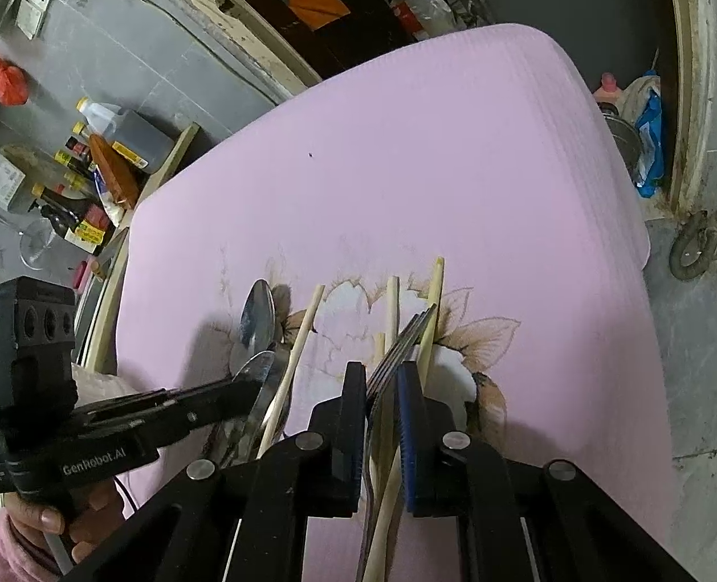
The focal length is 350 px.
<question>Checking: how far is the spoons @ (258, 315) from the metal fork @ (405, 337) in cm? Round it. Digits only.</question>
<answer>10</answer>
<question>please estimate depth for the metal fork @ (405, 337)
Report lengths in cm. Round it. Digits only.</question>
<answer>14</answer>
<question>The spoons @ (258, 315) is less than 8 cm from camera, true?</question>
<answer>no</answer>
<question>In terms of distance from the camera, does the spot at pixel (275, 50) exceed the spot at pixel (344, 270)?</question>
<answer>yes</answer>
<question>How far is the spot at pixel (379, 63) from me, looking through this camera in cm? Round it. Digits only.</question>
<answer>22</answer>
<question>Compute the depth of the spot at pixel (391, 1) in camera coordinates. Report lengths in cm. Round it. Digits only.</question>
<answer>101</answer>
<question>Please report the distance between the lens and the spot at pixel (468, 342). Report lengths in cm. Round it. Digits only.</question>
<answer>13</answer>
